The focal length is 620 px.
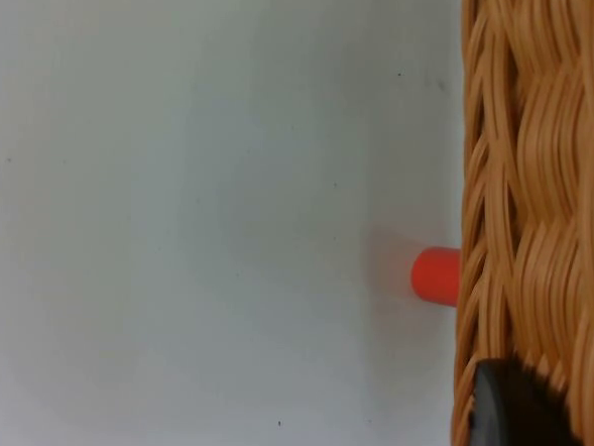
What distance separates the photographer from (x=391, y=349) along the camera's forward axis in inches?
12.43

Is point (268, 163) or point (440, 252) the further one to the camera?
point (440, 252)

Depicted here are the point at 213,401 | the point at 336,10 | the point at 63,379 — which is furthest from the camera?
the point at 336,10

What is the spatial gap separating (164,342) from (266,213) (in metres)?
0.072

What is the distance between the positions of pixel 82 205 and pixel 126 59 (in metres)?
0.062

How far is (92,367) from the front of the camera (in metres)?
0.248

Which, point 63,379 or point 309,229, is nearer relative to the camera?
point 63,379

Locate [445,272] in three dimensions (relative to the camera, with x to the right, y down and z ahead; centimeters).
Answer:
(7.2, 2.4, 30.1)

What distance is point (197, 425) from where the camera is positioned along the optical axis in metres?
0.268

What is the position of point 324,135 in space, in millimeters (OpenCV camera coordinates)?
(13, -42, 296)

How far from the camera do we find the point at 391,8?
313 mm

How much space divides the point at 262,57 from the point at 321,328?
0.424 ft

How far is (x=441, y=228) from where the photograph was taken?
1.082ft

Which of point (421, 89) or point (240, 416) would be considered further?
point (421, 89)

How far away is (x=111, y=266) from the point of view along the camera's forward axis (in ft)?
0.822

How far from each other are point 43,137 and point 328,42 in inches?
5.36

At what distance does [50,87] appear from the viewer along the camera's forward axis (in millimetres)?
239

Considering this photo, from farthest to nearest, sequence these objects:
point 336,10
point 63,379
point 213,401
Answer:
1. point 336,10
2. point 213,401
3. point 63,379

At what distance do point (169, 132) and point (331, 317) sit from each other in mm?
116

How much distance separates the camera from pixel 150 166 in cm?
25.7

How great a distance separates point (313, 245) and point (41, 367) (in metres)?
0.127

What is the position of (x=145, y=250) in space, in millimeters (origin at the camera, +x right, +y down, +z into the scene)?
(-63, 12, 257)

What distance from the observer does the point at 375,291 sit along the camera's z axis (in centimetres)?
31.1
